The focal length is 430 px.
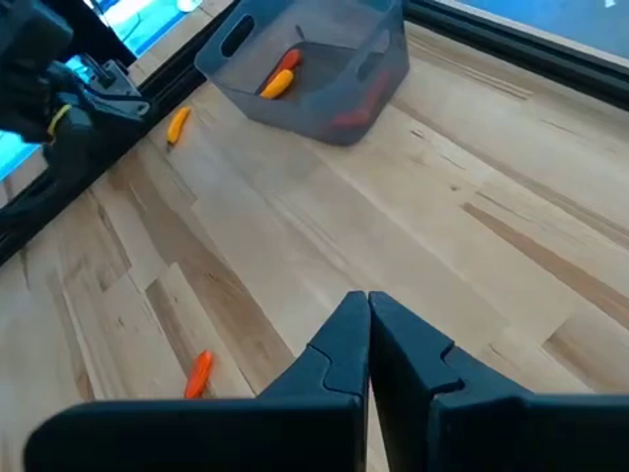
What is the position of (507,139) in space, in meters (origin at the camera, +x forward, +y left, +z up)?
(0.349, -0.162, 0.081)

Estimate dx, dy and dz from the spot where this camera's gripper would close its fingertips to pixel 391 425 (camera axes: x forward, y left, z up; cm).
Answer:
(-2.7, 0.1, -1.8)

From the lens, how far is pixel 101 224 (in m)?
0.527

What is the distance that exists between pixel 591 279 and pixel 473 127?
163 mm

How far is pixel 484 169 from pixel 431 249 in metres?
0.082

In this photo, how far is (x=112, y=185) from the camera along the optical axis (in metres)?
0.558

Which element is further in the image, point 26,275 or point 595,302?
point 26,275

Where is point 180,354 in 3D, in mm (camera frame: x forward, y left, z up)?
(388, 120, -107)

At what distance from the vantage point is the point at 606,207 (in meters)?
0.290

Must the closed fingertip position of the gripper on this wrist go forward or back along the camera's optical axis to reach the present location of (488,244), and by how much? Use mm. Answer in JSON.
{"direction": "forward", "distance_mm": 206}

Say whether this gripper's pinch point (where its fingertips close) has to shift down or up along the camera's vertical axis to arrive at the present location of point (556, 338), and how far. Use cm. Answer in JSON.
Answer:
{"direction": "down", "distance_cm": 4.8}

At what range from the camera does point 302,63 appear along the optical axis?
0.509 metres

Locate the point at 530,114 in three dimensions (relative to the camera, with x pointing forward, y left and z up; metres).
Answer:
(0.351, -0.182, 0.102)

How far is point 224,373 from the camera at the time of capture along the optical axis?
1.179 feet

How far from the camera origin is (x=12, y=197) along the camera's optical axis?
646 millimetres

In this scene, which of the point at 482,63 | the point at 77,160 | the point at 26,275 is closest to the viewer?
the point at 77,160

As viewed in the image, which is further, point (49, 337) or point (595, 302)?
point (49, 337)

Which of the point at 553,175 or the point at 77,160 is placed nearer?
the point at 553,175

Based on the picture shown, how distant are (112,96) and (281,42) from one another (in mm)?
252

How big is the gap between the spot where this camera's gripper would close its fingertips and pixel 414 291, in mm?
224

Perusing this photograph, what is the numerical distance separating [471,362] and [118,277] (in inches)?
18.42

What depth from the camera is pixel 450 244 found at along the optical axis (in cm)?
32.8

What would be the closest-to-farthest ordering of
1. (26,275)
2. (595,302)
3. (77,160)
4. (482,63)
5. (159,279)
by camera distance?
(595,302) < (77,160) < (482,63) < (159,279) < (26,275)

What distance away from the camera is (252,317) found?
0.373 metres

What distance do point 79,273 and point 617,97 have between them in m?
0.560

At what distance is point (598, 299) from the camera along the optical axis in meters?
0.267

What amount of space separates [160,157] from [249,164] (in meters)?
0.144
